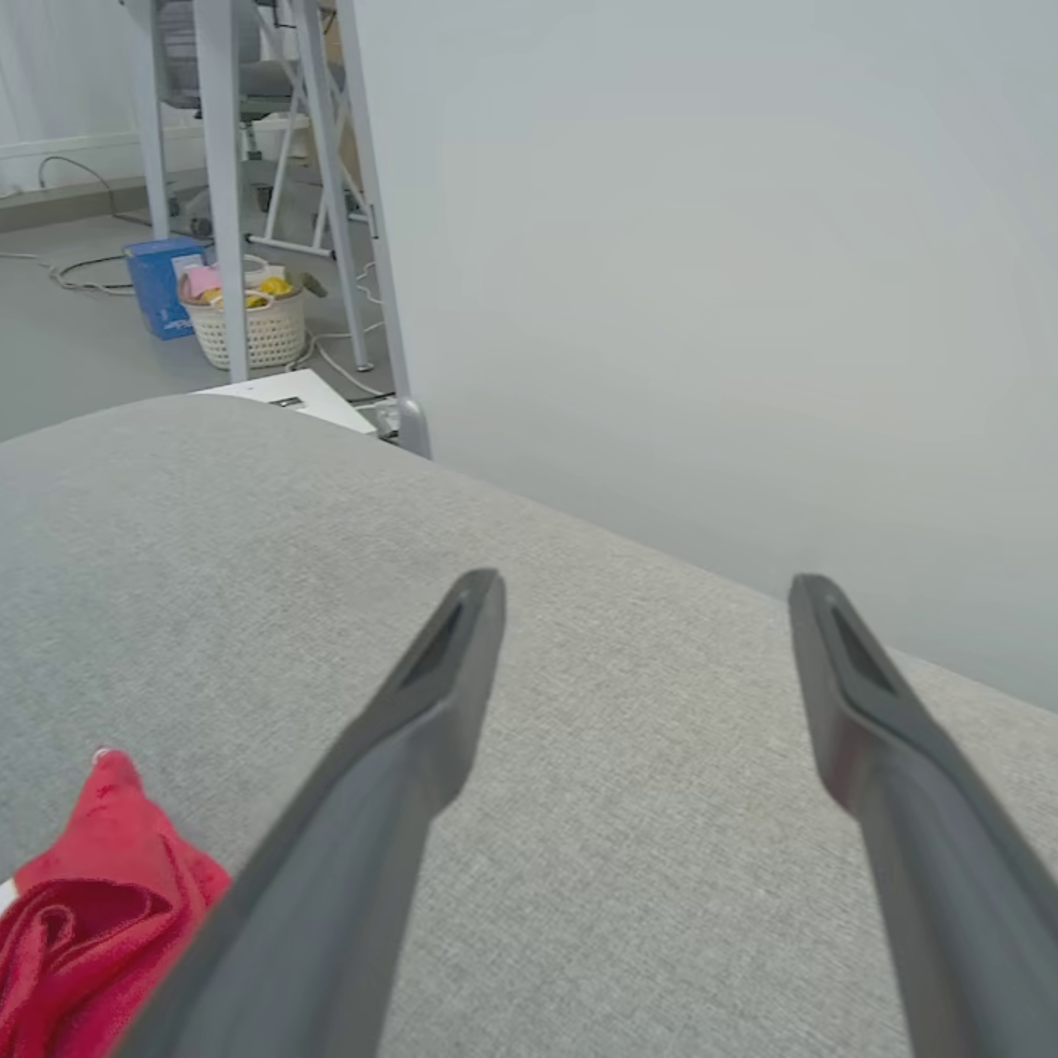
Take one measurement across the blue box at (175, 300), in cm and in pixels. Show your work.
Physical size ≈ 21.9 cm
Edges: (162, 240), (183, 335)
Size in pixels = √((183 − 162)² + (335 − 240)²) = 97 px
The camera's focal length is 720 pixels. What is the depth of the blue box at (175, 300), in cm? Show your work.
Distance = focal length × physical size / size in pixels = 720 × 21.9 / 97 = 162.6 cm
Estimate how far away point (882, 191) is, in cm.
44.4
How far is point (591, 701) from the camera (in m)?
0.32
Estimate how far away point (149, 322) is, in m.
1.74
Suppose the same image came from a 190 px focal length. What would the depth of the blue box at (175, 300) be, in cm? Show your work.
Distance = focal length × physical size / size in pixels = 190 × 21.9 / 97 = 42.9 cm
